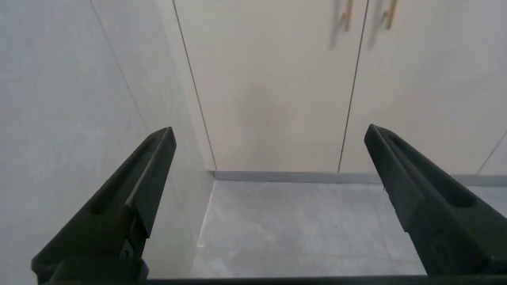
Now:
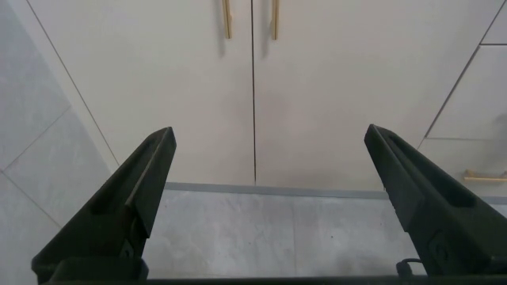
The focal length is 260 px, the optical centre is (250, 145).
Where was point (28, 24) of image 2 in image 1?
[171, 30]
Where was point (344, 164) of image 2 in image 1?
[429, 147]
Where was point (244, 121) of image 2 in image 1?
[340, 108]
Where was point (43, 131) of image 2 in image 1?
[172, 120]
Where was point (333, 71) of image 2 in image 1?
[432, 56]
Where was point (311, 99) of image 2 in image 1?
[408, 84]
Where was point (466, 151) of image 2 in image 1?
out of view
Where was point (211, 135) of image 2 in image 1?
[307, 123]
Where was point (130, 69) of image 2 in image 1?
[248, 63]
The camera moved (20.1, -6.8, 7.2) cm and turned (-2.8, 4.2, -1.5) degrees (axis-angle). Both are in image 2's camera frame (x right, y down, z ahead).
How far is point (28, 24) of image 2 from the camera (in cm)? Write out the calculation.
In image 1: (171, 30)
Lens distortion: small
With the camera's turn undone = (171, 30) rotated by (2.8, -4.2, 1.5) degrees = (151, 9)
Parallax in x = 151 - 28 = 123 px
Pixels from centre = 151 - 250 = -99 px
Depth = (focal length * move right - pixels from centre * move ahead) / parallax = (260 * 20.1 - (-99) * 7.2) / 123 = (5226 - (-712.8)) / 123 = 5938.8 / 123 = 48.3 cm
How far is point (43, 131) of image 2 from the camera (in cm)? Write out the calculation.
In image 1: (172, 120)
Lens distortion: small
With the camera's turn undone = (172, 120) rotated by (2.8, -4.2, 1.5) degrees = (151, 104)
Parallax in x = 151 - 43 = 108 px
Pixels from centre = 151 - 250 = -99 px
Depth = (focal length * move right - pixels from centre * move ahead) / parallax = (260 * 20.1 - (-99) * 7.2) / 108 = (5226 - (-712.8)) / 108 = 5938.8 / 108 = 55.0 cm
